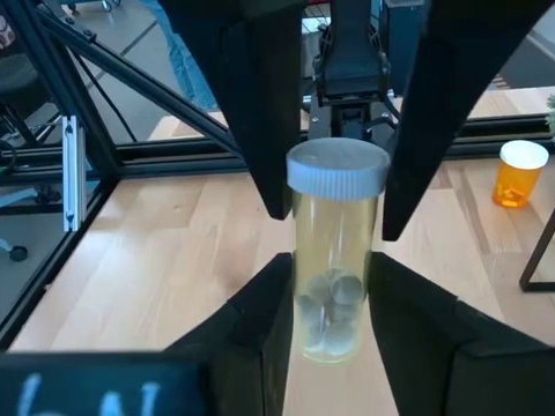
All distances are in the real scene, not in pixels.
Between the spot at pixel column 552, row 370 and the spot at pixel column 9, row 210, the distance is 239.3 cm.
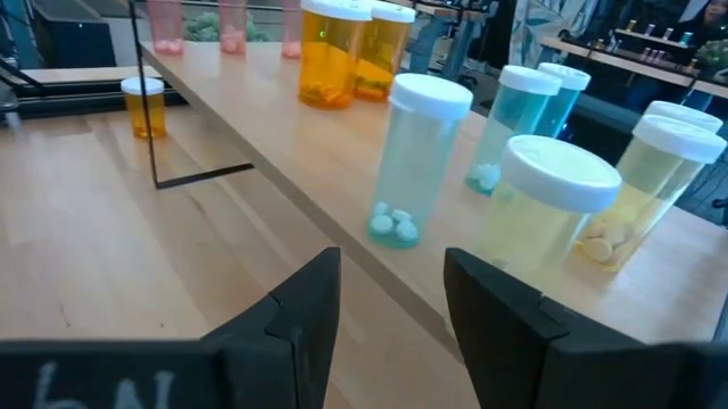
Between the spot at pixel column 603, row 60 and the spot at pixel column 115, row 381, the distance is 352.9 cm.
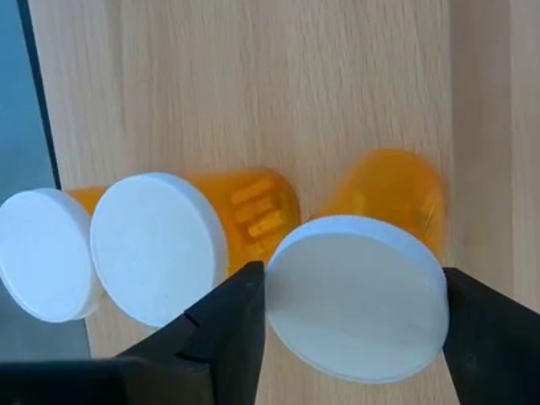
Between the spot at pixel column 418, row 331 and the spot at pixel column 217, row 358, the distance is 5.6 cm.
